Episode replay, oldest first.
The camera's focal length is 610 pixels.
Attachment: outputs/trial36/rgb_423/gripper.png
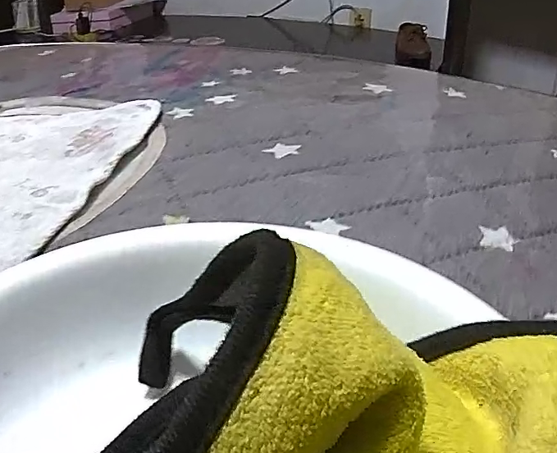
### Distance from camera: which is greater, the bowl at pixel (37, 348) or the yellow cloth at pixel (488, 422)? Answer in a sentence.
The bowl lies farther out.

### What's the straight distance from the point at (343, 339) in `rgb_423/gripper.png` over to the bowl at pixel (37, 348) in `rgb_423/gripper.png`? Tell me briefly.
Best guess: 14.1 cm.

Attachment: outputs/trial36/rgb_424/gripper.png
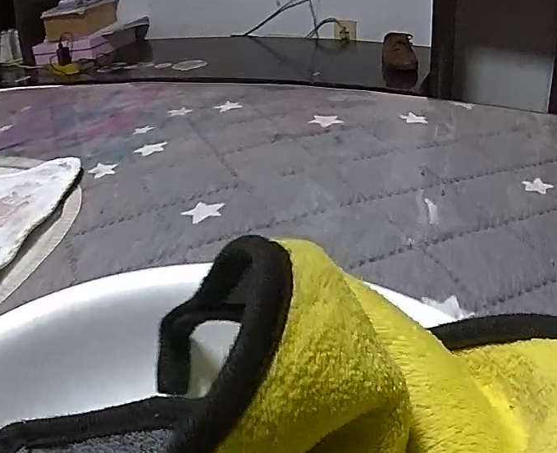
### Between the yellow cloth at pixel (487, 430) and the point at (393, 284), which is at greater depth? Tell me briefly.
The point at (393, 284).

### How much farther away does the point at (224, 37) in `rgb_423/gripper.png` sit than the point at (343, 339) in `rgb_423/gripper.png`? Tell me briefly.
Estimated 209.6 cm.

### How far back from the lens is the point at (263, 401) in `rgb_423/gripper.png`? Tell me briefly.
Roughly 10.1 cm.

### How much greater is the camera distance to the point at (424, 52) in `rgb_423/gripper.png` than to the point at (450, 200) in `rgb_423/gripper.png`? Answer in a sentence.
My estimate is 156.1 cm.

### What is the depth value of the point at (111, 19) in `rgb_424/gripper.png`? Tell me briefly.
248.7 cm.

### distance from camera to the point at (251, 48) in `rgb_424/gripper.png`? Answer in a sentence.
It's about 224.8 cm away.

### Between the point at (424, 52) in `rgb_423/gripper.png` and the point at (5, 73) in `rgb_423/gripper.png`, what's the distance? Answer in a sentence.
It's about 153.5 cm.

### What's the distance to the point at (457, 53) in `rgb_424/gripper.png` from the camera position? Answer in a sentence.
I'd say 204.1 cm.

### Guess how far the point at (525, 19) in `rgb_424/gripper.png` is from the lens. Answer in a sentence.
The depth is 190.7 cm.

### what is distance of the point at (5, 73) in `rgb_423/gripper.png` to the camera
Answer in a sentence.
The depth is 62.5 cm.

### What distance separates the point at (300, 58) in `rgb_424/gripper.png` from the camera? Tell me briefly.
About 209.3 cm from the camera.

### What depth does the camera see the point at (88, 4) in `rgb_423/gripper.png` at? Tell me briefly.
Roughly 235.9 cm from the viewpoint.

